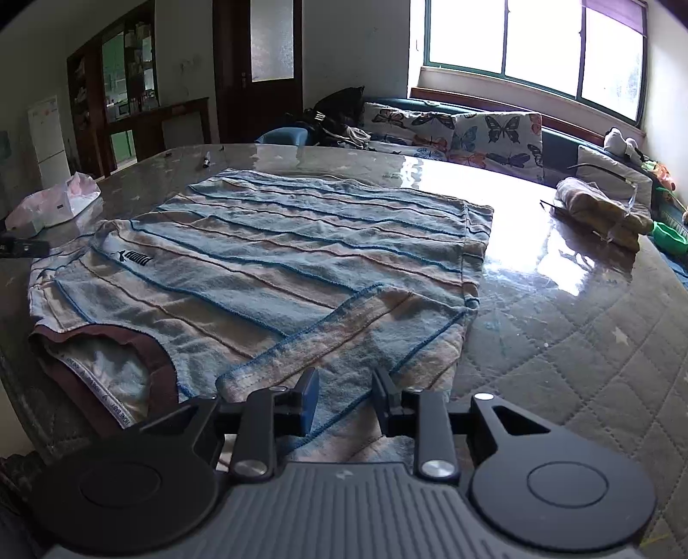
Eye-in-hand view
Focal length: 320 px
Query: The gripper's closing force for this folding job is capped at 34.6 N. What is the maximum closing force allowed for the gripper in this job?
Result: The maximum closing force is 34.6 N.
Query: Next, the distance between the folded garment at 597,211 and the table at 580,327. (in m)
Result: 0.269 metres
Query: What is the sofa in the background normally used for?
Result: It is used for sitting or resting on.
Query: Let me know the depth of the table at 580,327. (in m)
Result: 0.213 metres
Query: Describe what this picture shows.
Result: A black gripper faces a striped garment spread on a shiny table in a living room, with a sofa under a bright window behind it.
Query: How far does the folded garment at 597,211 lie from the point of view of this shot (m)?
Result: 0.347 metres
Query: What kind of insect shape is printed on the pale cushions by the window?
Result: Butterflies
